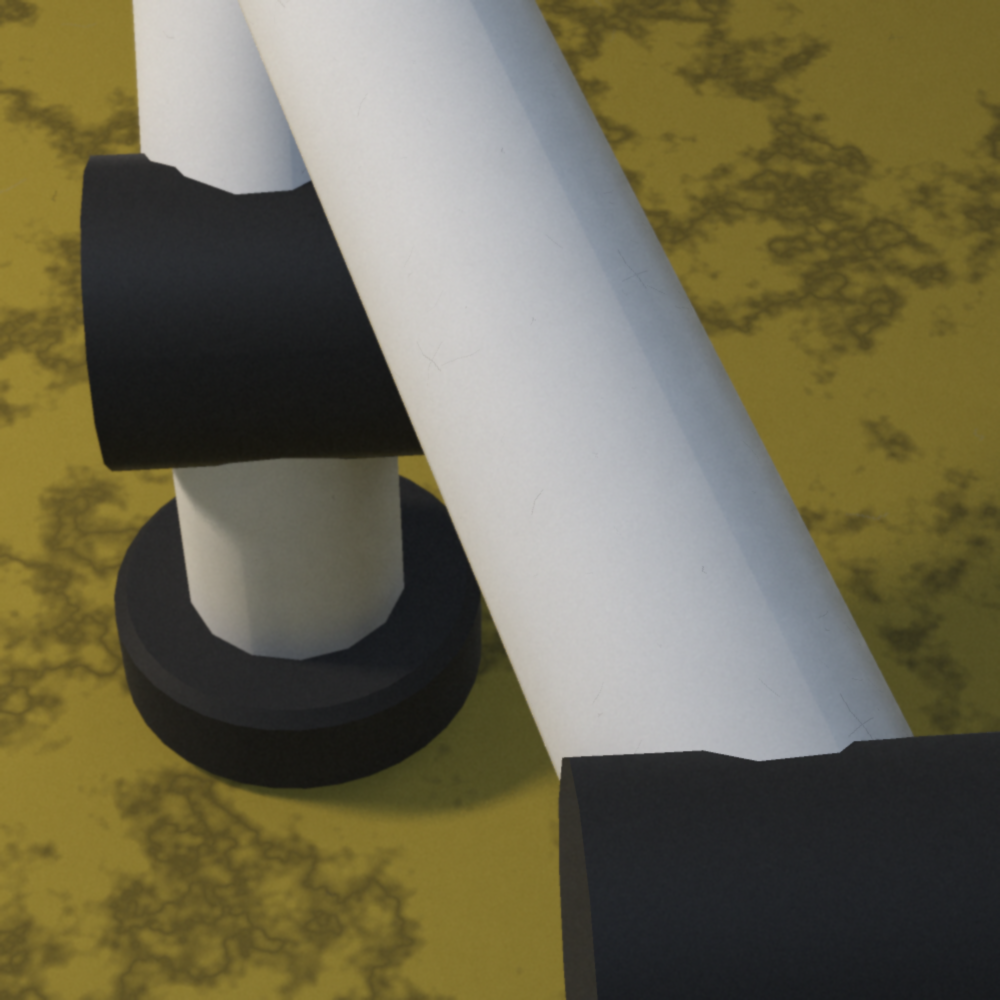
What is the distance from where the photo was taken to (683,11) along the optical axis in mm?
971

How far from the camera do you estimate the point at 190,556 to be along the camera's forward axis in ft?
2.270

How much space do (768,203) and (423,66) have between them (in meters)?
0.389

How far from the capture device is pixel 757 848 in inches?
15.74

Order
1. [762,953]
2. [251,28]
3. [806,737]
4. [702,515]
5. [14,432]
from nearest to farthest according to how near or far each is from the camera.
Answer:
[762,953] < [806,737] < [702,515] < [251,28] < [14,432]

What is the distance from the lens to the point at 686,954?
1.282ft

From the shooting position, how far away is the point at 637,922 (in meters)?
0.392

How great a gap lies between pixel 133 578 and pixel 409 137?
246 millimetres

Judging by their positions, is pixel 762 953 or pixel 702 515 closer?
pixel 762 953

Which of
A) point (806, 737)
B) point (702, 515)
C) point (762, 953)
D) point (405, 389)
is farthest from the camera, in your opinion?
point (405, 389)

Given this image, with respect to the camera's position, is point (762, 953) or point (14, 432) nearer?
point (762, 953)

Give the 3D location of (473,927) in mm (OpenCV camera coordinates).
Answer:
(-7, 118, 676)

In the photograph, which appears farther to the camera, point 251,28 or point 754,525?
point 251,28

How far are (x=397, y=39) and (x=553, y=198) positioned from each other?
5.7 centimetres

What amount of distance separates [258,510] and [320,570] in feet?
0.097

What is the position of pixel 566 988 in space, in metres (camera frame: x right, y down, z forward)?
(0.013, 0.092, 0.464)

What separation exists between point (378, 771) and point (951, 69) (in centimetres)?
39.9

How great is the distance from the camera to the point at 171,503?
2.425ft

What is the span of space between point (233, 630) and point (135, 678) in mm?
36

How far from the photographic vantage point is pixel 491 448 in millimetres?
473

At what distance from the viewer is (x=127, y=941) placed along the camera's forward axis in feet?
2.210

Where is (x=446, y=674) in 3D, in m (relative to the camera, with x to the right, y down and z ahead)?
(-0.015, 0.050, 0.703)

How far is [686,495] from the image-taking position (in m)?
0.453
